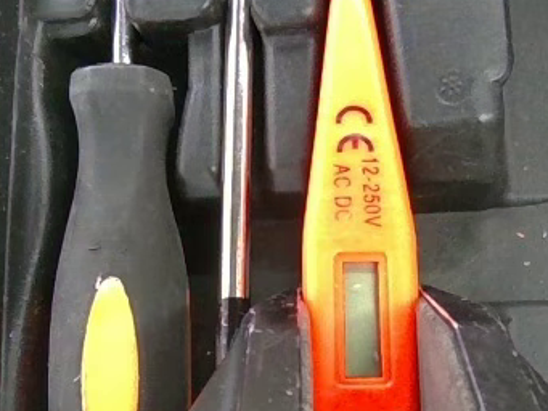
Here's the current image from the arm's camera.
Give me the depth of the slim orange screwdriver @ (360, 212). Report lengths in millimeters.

Around 93 mm.

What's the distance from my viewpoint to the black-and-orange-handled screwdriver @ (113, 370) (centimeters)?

Around 9.5 cm.

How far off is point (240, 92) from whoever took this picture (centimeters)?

Around 10.7 cm.

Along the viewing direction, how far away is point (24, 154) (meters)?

Around 0.108 m.

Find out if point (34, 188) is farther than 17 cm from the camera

No.

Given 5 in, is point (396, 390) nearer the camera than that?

Yes.

